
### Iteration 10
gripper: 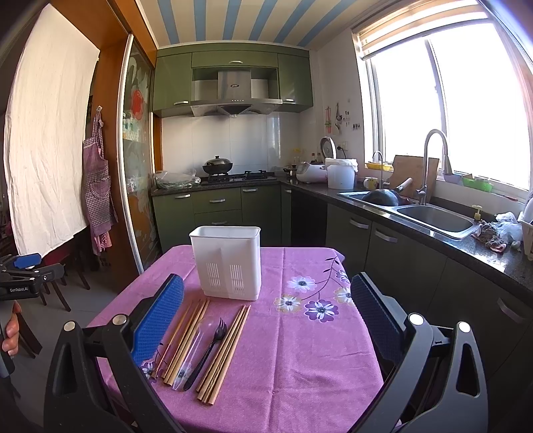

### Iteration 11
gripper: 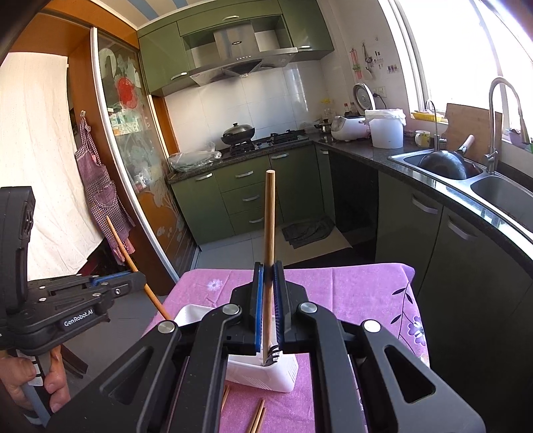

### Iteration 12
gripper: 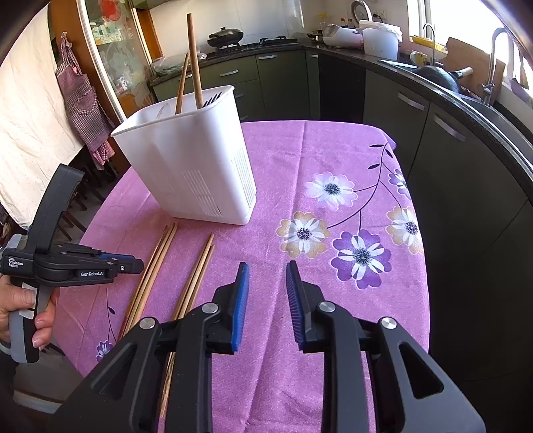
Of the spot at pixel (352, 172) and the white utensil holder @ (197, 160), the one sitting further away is the spot at pixel (352, 172).
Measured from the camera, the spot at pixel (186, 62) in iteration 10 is 1585mm away.
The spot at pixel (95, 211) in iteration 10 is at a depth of 1065mm.
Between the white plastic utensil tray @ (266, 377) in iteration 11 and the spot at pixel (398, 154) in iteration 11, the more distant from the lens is the spot at pixel (398, 154) in iteration 11.
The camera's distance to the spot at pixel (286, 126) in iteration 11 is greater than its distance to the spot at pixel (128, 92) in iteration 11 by 932mm.
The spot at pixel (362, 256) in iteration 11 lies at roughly 1288mm from the camera.
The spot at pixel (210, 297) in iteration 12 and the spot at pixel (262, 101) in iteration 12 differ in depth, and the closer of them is the spot at pixel (210, 297) in iteration 12.
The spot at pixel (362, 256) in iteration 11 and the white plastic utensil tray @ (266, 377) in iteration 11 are 1304mm apart.
